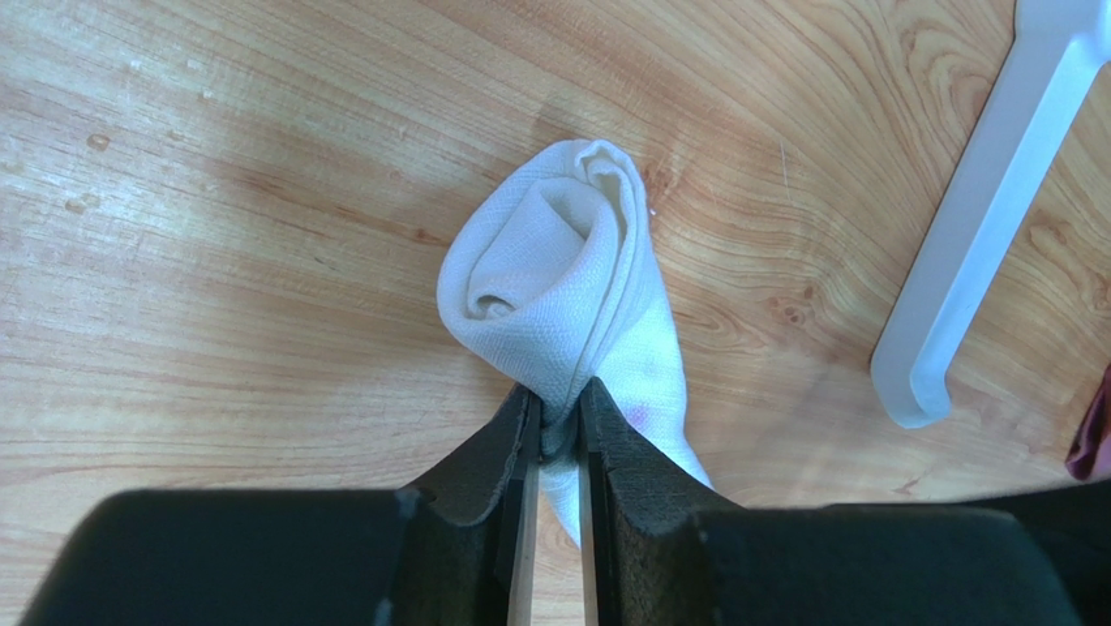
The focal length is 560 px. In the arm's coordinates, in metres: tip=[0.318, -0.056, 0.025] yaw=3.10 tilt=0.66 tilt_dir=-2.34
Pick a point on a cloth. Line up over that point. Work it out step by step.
Cloth: at (553, 305)
Spot straight below the gripper: (525, 352)
Offset right in the picture: about -0.010 m (measured parallel to the ground, though from here the point appears right of the landing spot)
Offset up in the picture: about 0.032 m
Picture right, in the arm's axes = (cos(yaw), sin(yaw)) = (cos(3.10), sin(3.10)) = (-0.999, 0.042)
Picture up, in the arm's axes = (-sin(yaw), cos(yaw)) = (-0.042, -0.999)
Move = offset right * picture right + offset up * picture up = -0.010 * (-0.999, 0.042) + 0.032 * (-0.042, -0.999) = (0.009, -0.032) m
New position = tip + move = (0.318, -0.056) + (0.009, -0.032) = (0.327, -0.088) m
Length of the move = sqrt(0.009^2 + (-0.032)^2) = 0.033 m
Lined up before the move (within 0.02 m)? 0.033 >= 0.02, so no
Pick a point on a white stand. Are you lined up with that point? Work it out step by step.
White stand: at (1059, 55)
Spot straight below the gripper: (525, 352)
Offset right in the picture: about 0.207 m
Offset up in the picture: about 0.086 m
Picture right, in the arm's axes = (cos(yaw), sin(yaw)) = (cos(3.10), sin(3.10)) = (-0.999, 0.042)
Picture up, in the arm's axes = (-sin(yaw), cos(yaw)) = (-0.042, -0.999)
Move = offset right * picture right + offset up * picture up = 0.207 * (-0.999, 0.042) + 0.086 * (-0.042, -0.999) = (-0.210, -0.077) m
New position = tip + move = (0.318, -0.056) + (-0.210, -0.077) = (0.108, -0.133) m
Length of the move = sqrt((-0.210)^2 + (-0.077)^2) = 0.224 m
Lined up (within 0.02 m)? 0.224 >= 0.02, so no
